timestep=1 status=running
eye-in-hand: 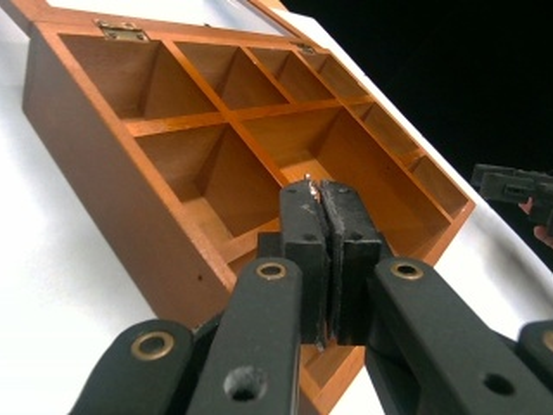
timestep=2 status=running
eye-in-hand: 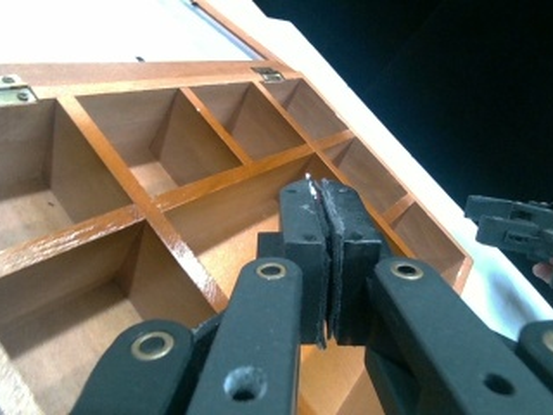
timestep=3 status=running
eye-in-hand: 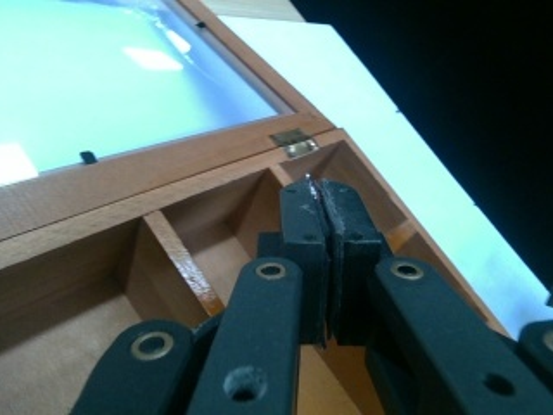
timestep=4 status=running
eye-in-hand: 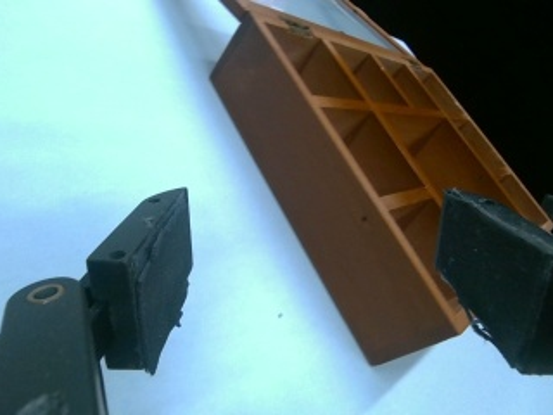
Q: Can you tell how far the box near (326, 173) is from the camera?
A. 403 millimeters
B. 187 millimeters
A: B
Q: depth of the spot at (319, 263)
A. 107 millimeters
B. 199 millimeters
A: B
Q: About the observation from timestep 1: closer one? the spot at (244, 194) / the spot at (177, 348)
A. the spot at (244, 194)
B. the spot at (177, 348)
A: B
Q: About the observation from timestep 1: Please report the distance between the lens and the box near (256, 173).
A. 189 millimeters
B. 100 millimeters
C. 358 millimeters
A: A
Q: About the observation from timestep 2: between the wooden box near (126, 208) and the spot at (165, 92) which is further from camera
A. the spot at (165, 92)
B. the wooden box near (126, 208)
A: A
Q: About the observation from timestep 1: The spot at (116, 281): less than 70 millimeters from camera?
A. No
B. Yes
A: A
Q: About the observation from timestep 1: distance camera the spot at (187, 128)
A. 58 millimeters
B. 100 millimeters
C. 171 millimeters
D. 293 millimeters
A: C
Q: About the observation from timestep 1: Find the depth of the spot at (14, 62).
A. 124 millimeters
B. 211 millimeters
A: B
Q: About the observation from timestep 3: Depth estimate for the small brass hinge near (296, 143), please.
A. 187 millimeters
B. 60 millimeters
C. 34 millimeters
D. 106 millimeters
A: A
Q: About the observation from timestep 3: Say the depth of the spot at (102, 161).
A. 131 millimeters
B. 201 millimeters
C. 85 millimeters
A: A
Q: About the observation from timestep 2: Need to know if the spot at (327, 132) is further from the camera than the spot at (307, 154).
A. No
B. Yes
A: B
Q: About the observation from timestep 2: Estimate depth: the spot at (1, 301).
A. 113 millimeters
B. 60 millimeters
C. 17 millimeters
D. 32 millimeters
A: A
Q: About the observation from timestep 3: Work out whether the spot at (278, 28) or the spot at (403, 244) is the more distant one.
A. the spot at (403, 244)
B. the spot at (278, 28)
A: B
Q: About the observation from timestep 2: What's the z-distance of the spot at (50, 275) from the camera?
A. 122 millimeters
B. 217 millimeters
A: A
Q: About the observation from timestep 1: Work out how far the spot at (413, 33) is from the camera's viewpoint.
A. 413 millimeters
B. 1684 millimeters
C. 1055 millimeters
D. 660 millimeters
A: C
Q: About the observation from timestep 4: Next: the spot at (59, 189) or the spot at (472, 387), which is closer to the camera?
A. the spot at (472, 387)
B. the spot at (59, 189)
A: B
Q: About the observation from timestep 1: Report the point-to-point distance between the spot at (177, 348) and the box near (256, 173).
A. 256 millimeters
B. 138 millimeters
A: B
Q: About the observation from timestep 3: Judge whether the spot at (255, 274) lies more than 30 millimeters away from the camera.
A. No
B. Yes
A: B
